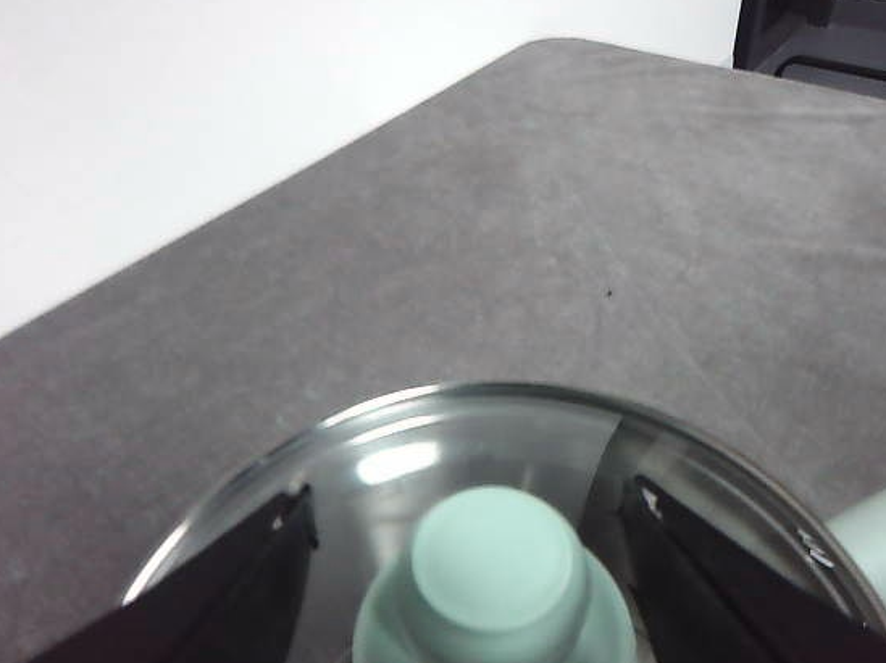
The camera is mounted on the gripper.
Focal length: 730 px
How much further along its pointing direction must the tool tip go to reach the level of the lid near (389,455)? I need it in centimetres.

About 7.1 centimetres.

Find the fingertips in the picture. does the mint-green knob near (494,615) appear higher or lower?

In the picture, the mint-green knob near (494,615) appears lower than the fingertips.

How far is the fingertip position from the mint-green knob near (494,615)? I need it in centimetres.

Estimated at 1.9 centimetres.

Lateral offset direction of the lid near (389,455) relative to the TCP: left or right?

Hmm, left.

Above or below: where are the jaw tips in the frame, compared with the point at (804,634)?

The jaw tips appear above the point at (804,634) in the frame.

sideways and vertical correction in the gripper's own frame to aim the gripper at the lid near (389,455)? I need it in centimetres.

You'd move 2.3 centimetres to the left and 3.3 centimetres down.

